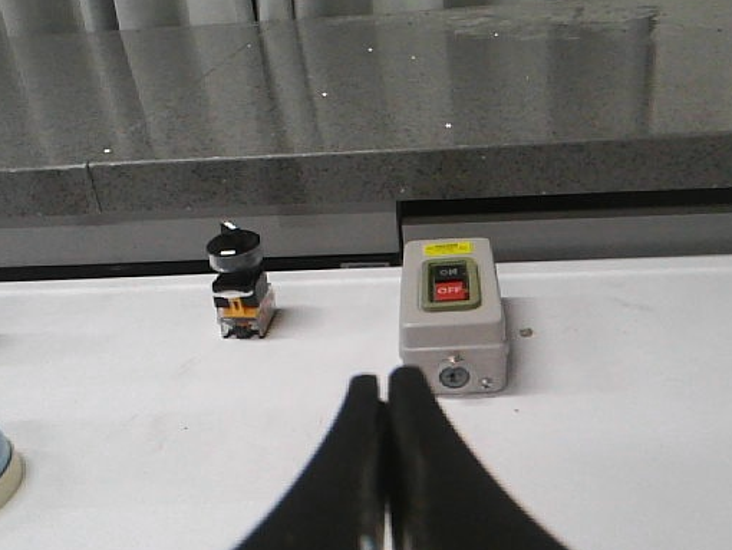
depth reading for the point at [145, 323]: 19.7 in
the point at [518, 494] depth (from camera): 13.3 in
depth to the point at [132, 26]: 43.2 in
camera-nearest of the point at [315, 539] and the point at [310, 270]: The point at [315, 539]
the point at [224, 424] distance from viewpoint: 15.8 in
